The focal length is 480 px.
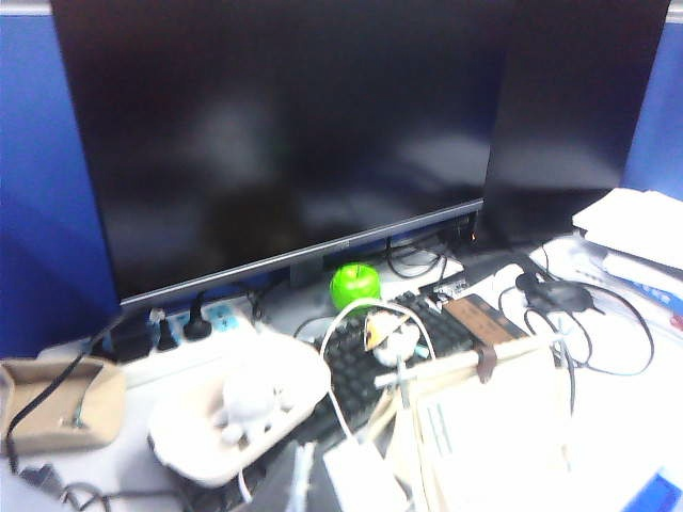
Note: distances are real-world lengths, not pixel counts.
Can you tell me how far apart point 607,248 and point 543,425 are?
487 millimetres

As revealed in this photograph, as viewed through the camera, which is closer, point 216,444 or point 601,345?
point 216,444

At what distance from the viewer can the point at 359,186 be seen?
0.695 m

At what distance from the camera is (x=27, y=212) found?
603mm

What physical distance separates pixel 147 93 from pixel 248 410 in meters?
0.338

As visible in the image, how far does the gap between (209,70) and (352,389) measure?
0.403m

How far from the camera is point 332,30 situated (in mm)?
572

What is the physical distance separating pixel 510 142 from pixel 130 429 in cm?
72.2

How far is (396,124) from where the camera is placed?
2.255ft

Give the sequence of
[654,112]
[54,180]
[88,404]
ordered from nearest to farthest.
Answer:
[88,404] → [54,180] → [654,112]

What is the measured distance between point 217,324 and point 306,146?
0.295 m

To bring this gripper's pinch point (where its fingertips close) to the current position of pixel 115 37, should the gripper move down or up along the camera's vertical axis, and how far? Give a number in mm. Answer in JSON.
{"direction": "up", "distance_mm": 243}

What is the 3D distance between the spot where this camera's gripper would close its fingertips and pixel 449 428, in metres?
0.429

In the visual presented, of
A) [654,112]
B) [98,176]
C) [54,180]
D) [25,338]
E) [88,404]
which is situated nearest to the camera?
[98,176]

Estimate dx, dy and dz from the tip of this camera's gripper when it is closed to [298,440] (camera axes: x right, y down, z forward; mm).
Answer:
(-49, 165, 443)

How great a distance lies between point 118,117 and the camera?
19.00 inches

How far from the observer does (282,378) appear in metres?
0.588

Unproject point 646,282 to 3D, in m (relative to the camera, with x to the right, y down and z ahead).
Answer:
(0.476, 0.040, 0.784)

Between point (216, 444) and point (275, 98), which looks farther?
point (275, 98)

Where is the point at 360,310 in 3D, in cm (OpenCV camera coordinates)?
(1.5, 8.4, 75.1)

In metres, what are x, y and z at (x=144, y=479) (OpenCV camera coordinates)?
(-0.223, 0.240, 0.526)

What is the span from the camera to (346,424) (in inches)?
22.44

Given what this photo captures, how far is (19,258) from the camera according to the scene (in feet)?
2.032

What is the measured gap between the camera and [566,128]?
0.869 metres

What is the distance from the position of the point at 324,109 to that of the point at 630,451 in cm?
55.8

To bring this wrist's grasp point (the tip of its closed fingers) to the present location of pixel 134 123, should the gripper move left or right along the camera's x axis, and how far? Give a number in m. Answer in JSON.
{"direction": "left", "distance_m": 0.209}

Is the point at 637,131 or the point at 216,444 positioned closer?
the point at 216,444
